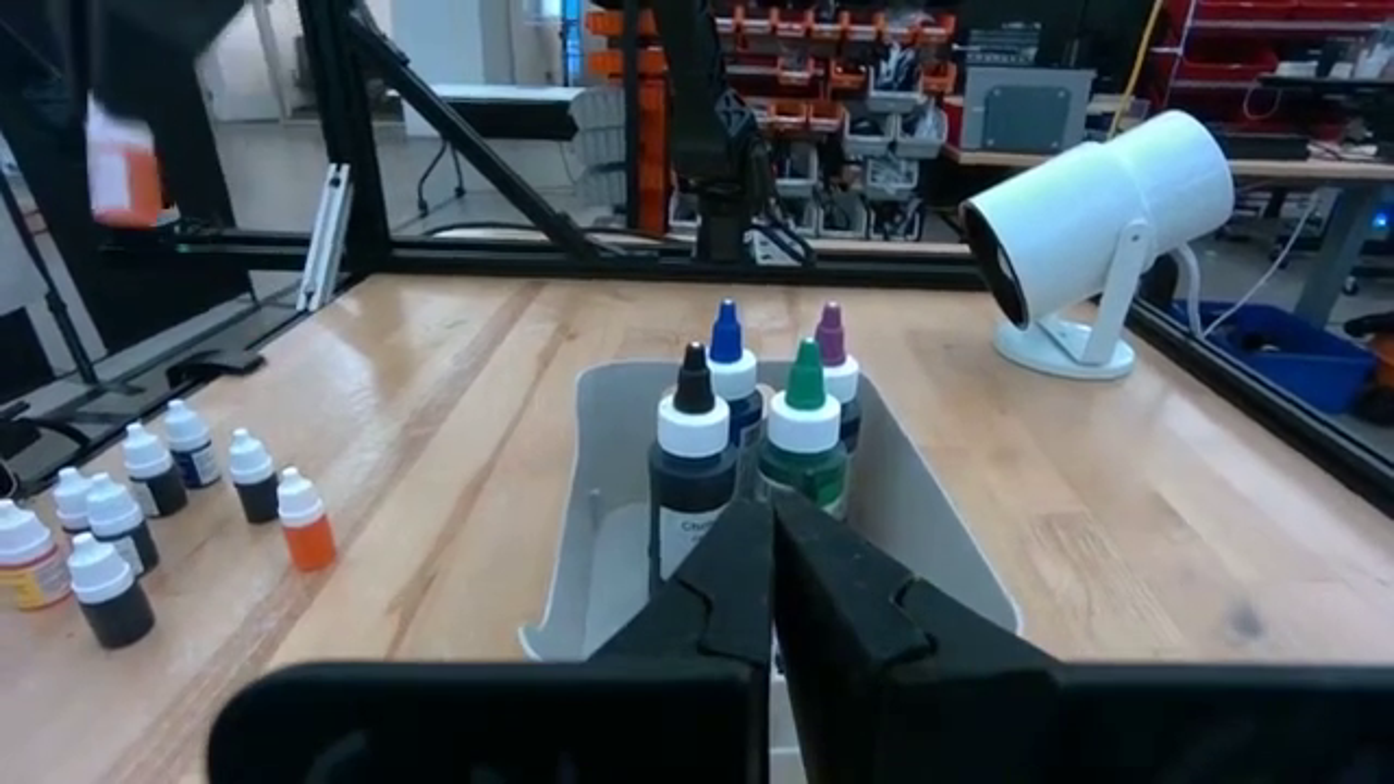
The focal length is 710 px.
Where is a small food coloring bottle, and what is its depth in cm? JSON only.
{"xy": [308, 530], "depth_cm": 31.8}
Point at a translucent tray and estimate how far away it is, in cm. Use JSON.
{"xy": [902, 512], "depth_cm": 27.5}
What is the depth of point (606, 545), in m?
0.34
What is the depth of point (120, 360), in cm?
238.5
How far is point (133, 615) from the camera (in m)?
0.28
